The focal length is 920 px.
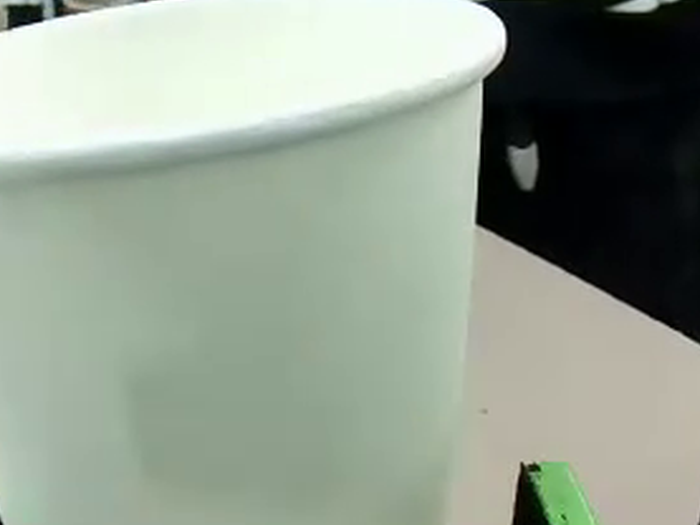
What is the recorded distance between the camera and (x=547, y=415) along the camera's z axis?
1.035 feet

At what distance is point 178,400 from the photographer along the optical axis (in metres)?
0.090

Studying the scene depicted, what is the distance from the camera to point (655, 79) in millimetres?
543

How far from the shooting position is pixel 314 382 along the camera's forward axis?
0.094 meters

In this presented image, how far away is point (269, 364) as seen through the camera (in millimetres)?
91

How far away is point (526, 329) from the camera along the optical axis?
369 mm

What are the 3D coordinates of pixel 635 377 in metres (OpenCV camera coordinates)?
(0.107, 0.042, 0.331)

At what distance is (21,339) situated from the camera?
8.8 centimetres

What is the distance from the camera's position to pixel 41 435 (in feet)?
0.311

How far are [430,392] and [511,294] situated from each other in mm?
296

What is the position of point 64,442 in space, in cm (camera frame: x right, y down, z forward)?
(-3.0, 2.0, 9.4)

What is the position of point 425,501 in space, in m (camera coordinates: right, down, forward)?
(0.010, 0.031, 0.117)

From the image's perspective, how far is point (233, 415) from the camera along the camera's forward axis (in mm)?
92
